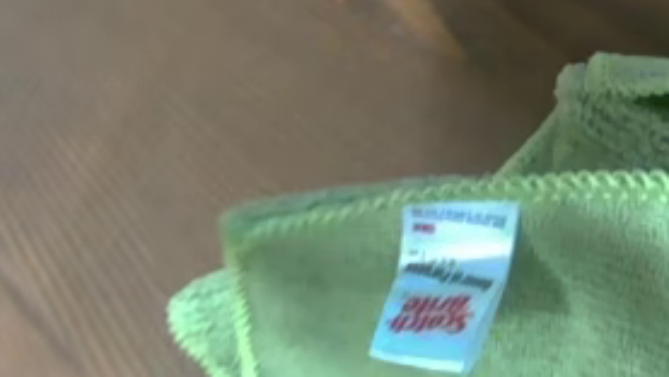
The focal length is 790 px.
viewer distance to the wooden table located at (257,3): 12.4 inches
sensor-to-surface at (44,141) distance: 15.3 inches
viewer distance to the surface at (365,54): 10.7 inches
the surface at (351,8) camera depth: 11.1 inches
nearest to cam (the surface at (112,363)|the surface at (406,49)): The surface at (406,49)
